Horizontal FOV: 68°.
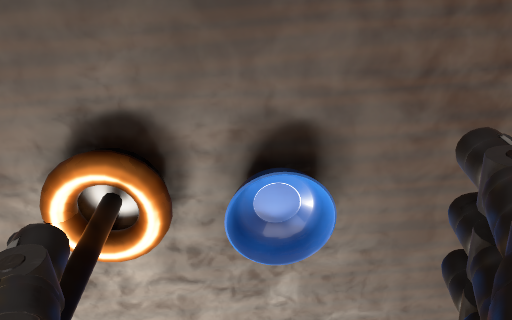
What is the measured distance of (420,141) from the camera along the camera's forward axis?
39.0 cm

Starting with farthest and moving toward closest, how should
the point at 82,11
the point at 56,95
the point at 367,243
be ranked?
the point at 367,243
the point at 56,95
the point at 82,11

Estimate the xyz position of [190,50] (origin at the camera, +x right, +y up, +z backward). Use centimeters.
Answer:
(-5.7, 9.6, -33.4)

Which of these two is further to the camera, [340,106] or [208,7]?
[340,106]

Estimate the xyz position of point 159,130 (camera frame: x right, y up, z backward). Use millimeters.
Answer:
(-92, 28, -364)

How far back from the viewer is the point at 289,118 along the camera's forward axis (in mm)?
368

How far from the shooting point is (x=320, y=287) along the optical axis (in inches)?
18.47

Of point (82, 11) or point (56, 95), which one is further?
point (56, 95)

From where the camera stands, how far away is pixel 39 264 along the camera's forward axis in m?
0.108

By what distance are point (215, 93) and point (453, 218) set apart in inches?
10.28

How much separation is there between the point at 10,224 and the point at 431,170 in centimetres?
44.7

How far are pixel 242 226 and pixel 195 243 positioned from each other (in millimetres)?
64

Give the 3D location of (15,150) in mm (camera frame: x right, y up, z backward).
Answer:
(-229, 9, -362)

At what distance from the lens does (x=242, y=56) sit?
13.35 inches

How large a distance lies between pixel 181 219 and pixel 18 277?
0.310 metres

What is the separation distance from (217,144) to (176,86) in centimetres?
6.8

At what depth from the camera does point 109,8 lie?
1.031 feet

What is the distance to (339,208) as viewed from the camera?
41.9cm

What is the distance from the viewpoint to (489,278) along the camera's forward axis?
0.093 metres

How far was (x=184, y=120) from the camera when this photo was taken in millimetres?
361

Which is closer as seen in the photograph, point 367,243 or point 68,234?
point 68,234

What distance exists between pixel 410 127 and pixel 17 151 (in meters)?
0.383

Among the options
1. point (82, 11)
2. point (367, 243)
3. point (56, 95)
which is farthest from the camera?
point (367, 243)
